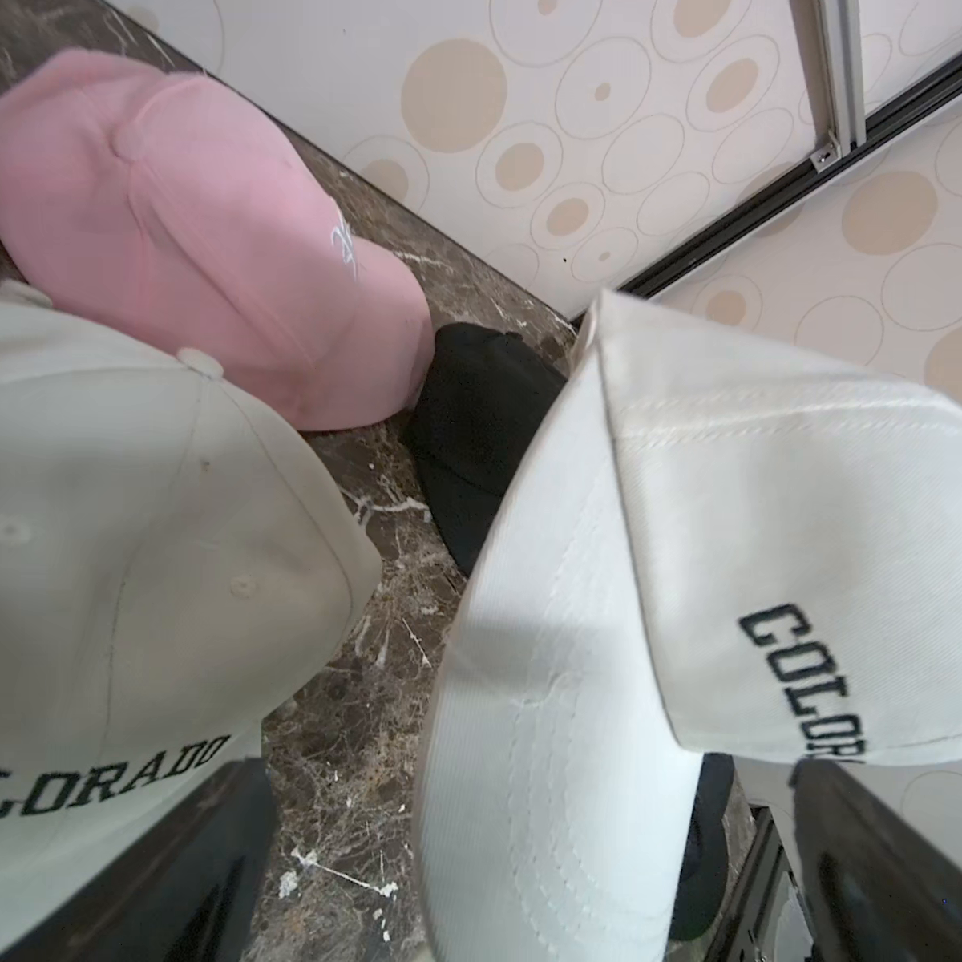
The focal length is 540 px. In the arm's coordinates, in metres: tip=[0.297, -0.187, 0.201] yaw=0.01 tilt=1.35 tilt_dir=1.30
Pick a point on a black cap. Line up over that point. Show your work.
Black cap: at (488, 392)
Going straight down, the gripper lands at: (89, 889)
Gap right in the picture ~ 0.106 m
Gap up in the picture ~ 0.298 m
Picture right, in the arm's axes = (cos(yaw), sin(yaw)) = (cos(0.01), sin(0.01)) = (1.000, 0.010)
Picture up, in the arm's axes = (-sin(yaw), cos(yaw)) = (-0.010, 1.000)
Move = gap right * picture right + gap up * picture up = 0.106 * (1.000, 0.010) + 0.298 * (-0.010, 1.000) = (0.103, 0.299) m
New position = tip + move = (0.297, -0.187) + (0.103, 0.299) = (0.400, 0.112) m
Length of the move = sqrt(0.103**2 + 0.299**2) = 0.316 m
Lined up to begin with (within 0.02 m)? 0.316 >= 0.02, so no
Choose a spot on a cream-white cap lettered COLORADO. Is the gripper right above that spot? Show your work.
Cream-white cap lettered COLORADO: at (771, 575)
Going straight down, the gripper lands at: (89, 889)
Gap right in the picture ~ 0.038 m
Gap up in the picture ~ 0.043 m
Picture right, in the arm's axes = (cos(yaw), sin(yaw)) = (cos(0.01), sin(0.01)) = (1.000, 0.010)
Picture up, in the arm's axes = (-sin(yaw), cos(yaw)) = (-0.010, 1.000)
Move = gap right * picture right + gap up * picture up = 0.038 * (1.000, 0.010) + 0.043 * (-0.010, 1.000) = (0.038, 0.043) m
New position = tip + move = (0.297, -0.187) + (0.038, 0.043) = (0.335, -0.144) m
Length of the move = sqrt(0.038**2 + 0.043**2) = 0.057 m
Lined up (within 0.02 m)? 0.057 >= 0.02, so no
